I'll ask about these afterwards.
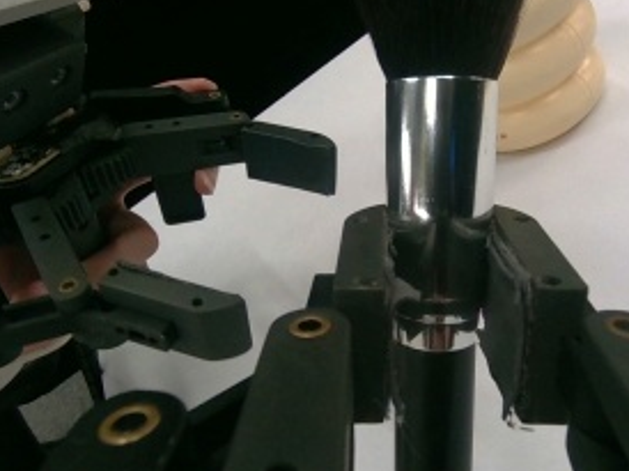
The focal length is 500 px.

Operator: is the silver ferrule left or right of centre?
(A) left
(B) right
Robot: B
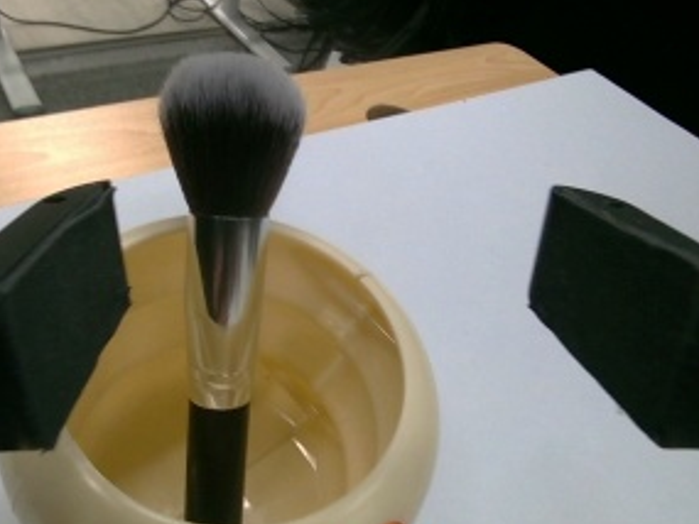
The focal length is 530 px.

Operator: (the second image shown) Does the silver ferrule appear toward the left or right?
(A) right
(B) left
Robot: B
